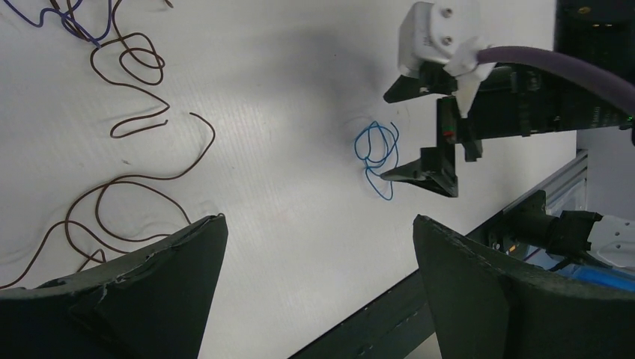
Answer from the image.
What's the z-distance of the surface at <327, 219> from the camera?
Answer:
374 mm
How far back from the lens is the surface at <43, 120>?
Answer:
228 mm
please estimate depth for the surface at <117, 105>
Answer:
249 mm
